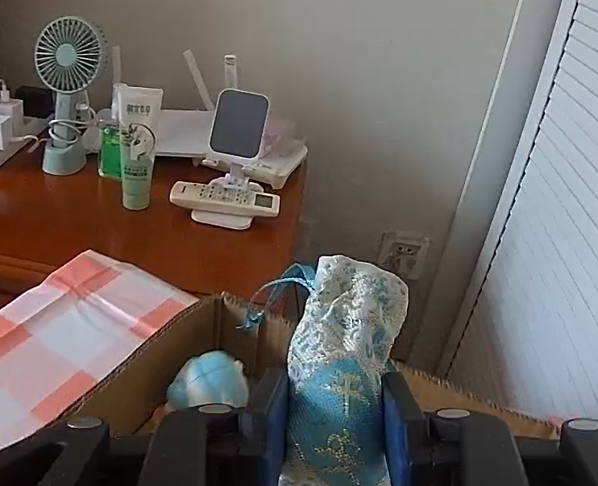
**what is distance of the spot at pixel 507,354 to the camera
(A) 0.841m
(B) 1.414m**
A

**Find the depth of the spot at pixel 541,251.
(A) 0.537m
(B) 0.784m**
B

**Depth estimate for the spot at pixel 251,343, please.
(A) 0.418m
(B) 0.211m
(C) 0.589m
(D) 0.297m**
A

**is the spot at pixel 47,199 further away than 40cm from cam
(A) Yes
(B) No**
A

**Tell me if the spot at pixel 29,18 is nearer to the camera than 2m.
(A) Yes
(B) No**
A

